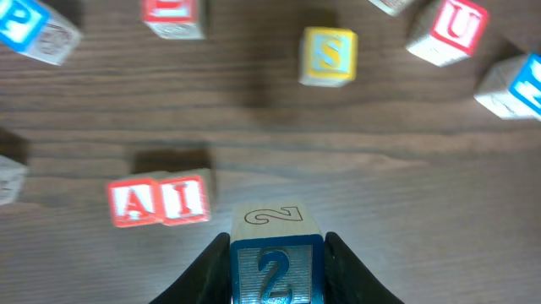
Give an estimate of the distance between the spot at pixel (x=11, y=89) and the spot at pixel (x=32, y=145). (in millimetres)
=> around 41 millimetres
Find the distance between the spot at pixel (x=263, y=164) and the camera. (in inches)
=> around 8.1 inches
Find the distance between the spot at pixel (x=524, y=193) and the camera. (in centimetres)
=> around 21.7 centimetres
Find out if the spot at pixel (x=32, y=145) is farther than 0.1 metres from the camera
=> yes
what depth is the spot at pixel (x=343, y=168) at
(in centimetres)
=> around 20.8 centimetres
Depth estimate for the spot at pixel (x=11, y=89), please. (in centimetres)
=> around 19.2 centimetres
